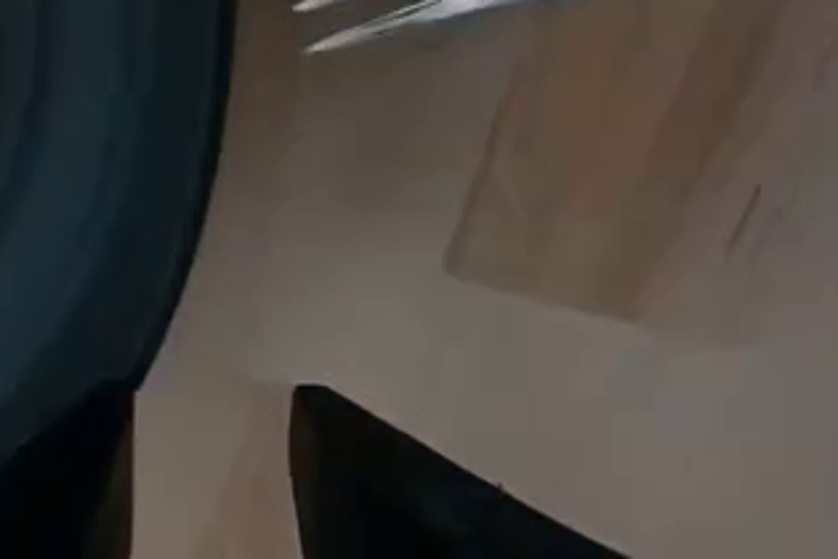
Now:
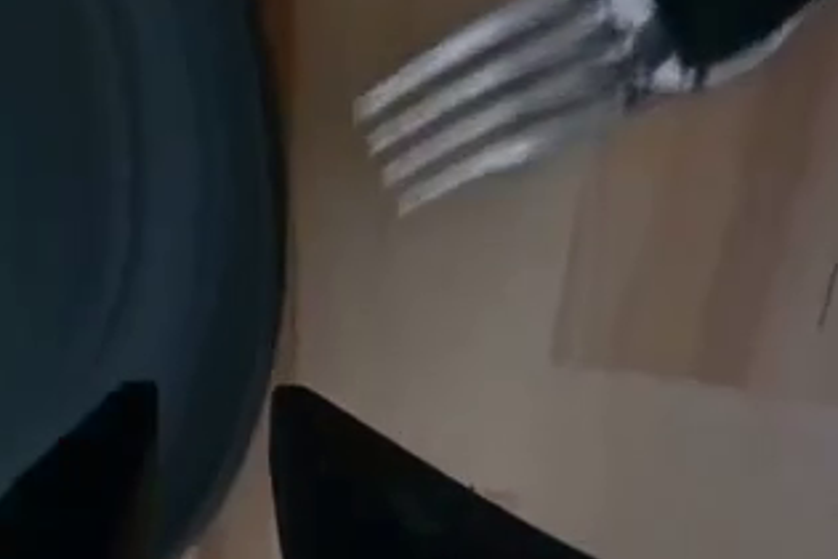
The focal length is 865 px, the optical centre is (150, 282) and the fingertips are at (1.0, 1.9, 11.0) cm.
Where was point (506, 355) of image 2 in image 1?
[400, 252]
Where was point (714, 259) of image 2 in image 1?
[638, 167]
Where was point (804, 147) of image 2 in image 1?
[760, 47]
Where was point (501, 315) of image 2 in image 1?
[403, 202]
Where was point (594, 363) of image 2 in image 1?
[486, 278]
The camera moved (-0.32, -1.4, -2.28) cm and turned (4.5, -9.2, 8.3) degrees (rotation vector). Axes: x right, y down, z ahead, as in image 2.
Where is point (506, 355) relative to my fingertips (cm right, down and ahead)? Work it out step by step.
Match in image 1: (400, 252)
Lens distortion: small
With the camera's turn undone = (400, 252) rotated by (-4.5, 9.2, -8.3) degrees = (556, 272)
Shift in y = 272 - 355 = -83 px
Pixels from centre = 272 - 282 = -10 px
Depth = (focal length × move down - pixels from centre × move ahead) / shift = (865 × (-1.4) - (-10) × (-2.28)) / (-83) = (-1211 - 22.8) / (-83) = -1233.8 / (-83) = 14.9 cm
Right of the camera = (x - centre x) × depth / focal length = (506 - 150) × 14.9 / 865 = 6.1 cm
Down from the camera = (y - centre y) × depth / focal length = (355 - 282) × 14.9 / 865 = 1.3 cm
Offset = (right, down, depth) - fingertips = (6.1, 1.3, 14.9) - (1.0, 1.9, 11.0) = (5.1, -0.6, 3.9) cm
Between the fingers? no
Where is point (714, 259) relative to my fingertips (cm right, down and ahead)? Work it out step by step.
Match in image 1: (638, 167)
Lens distortion: small
With the camera's turn undone = (638, 167) rotated by (-4.5, 9.2, -8.3) degrees = (814, 140)
Shift in y = 140 - 259 = -119 px
Pixels from centre = 140 - 282 = -142 px
Depth = (focal length × move down - pixels from centre × move ahead) / shift = (865 × (-1.4) - (-142) × (-2.28)) / (-119) = (-1211 - 323.76) / (-119) = -1534.76 / (-119) = 12.9 cm
Right of the camera = (x - centre x) × depth / focal length = (714 - 150) × 12.9 / 865 = 8.4 cm
Down from the camera = (y - centre y) × depth / focal length = (259 - 282) × 12.9 / 865 = -0.3 cm
Offset = (right, down, depth) - fingertips = (8.4, -0.3, 12.9) - (1.0, 1.9, 11.0) = (7.4, -2.2, 1.9) cm
Between the fingers? no
